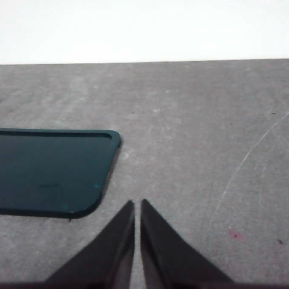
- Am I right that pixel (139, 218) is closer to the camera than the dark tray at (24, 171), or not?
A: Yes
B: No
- A: Yes
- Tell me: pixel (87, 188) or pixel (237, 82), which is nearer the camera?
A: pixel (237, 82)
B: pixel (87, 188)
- B: pixel (87, 188)
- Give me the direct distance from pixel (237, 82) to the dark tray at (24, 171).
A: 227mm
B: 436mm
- B: 436mm
